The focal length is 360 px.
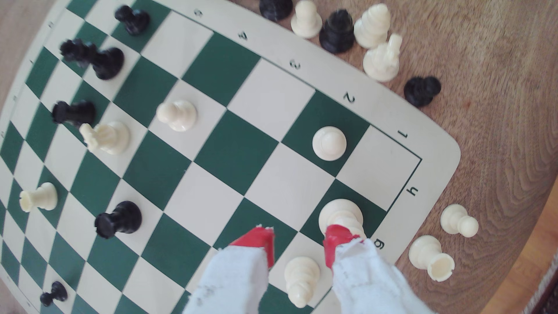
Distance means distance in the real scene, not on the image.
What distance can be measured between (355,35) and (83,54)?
16.6 cm

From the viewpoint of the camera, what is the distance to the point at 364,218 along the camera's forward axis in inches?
7.94

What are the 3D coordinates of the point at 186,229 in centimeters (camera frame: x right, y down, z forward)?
(-6.4, 3.9, 20.6)

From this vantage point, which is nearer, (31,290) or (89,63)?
(89,63)

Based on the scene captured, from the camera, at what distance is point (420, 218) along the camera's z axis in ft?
0.655

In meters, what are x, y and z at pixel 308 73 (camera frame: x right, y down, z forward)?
(0.009, -0.053, 0.203)

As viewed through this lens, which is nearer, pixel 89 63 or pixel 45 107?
pixel 89 63

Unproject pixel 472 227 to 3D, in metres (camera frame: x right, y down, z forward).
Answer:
(0.098, 0.035, 0.171)

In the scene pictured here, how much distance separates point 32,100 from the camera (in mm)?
212

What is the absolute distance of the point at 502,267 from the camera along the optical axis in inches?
7.79

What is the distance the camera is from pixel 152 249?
20.8cm

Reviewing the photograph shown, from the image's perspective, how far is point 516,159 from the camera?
197mm

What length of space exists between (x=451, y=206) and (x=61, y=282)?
29.1 cm

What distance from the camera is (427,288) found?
201 mm

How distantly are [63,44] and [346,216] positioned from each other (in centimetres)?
19.1

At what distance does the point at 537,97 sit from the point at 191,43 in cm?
24.4

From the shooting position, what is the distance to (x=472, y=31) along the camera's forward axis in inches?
7.83

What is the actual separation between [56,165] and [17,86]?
0.100 metres

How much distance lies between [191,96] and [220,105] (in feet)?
0.066

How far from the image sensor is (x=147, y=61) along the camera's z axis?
20.8cm
